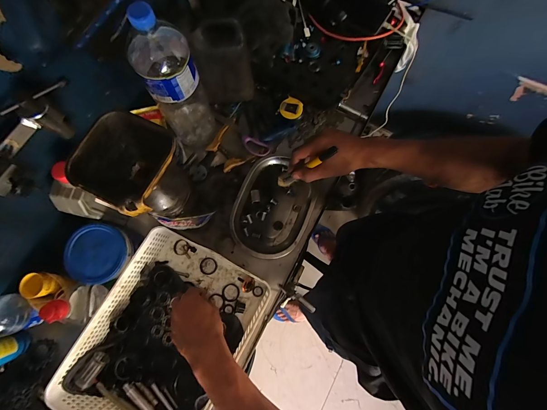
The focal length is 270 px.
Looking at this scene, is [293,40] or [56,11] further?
[293,40]

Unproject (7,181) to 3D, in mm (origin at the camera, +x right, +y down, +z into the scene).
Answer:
(-330, -29, 339)

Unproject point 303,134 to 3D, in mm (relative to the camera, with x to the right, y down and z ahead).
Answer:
(68, -161, 624)

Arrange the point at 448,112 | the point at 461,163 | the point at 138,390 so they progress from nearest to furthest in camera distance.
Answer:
1. the point at 461,163
2. the point at 138,390
3. the point at 448,112

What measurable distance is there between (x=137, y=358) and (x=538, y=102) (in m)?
1.180

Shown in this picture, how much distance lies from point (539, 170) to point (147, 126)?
0.365 m

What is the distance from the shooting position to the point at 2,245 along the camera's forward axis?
0.437 meters

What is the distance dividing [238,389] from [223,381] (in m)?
0.022

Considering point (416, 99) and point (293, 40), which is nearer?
point (293, 40)

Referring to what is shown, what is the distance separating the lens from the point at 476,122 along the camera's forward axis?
3.020 ft

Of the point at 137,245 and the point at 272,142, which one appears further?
the point at 272,142

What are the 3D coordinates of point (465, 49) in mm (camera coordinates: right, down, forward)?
(519, -421, 738)

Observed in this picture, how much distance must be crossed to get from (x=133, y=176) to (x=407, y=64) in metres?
0.749

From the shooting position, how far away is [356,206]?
1.377 m

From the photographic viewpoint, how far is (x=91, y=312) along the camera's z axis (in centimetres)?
46.4

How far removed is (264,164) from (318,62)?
26.4 centimetres

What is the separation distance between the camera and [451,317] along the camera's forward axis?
0.238m

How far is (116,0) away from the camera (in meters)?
0.350

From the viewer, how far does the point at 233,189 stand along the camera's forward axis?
1.974ft

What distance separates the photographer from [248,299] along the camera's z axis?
0.540 m

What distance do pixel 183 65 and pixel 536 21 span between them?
0.780m

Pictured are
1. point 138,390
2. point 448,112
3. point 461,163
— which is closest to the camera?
point 461,163

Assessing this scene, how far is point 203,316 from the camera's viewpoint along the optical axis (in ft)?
1.395
